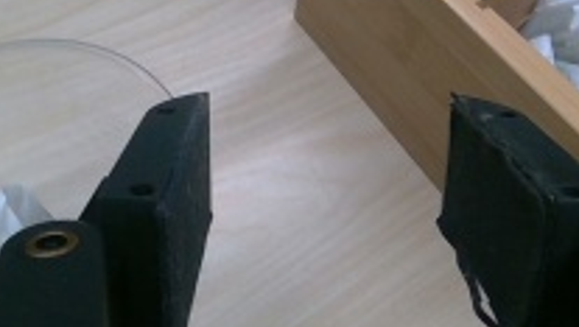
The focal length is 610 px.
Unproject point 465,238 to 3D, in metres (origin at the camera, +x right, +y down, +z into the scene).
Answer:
(0.028, 0.012, 0.099)

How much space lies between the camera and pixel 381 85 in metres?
0.248

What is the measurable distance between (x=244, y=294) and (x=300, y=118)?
3.12 inches

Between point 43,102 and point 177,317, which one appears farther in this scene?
point 43,102

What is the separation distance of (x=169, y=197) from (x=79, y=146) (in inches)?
6.82

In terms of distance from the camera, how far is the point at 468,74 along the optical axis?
0.660 ft

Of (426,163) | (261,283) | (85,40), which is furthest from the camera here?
(85,40)

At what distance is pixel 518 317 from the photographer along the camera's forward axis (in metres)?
0.082

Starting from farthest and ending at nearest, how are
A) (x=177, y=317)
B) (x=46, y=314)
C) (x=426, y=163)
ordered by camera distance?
(x=426, y=163) > (x=177, y=317) > (x=46, y=314)

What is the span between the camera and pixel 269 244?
0.225 m

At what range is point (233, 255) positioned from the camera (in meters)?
0.221

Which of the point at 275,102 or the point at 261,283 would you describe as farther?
the point at 275,102

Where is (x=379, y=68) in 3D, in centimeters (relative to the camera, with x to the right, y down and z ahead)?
(3.6, -3.9, 24.4)

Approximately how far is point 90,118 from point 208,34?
2.63 inches

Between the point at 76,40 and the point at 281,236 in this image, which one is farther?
the point at 76,40

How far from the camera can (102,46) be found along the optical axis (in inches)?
10.40

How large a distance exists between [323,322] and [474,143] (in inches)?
5.22

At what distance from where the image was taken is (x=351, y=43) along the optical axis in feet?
0.831

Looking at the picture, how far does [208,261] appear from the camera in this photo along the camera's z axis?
21.9 centimetres

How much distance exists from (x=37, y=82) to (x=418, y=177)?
162 mm

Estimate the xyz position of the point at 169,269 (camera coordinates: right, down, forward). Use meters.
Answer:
(-0.015, 0.013, 0.077)

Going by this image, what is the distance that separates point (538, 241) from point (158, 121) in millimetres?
58

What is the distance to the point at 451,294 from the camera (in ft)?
0.734
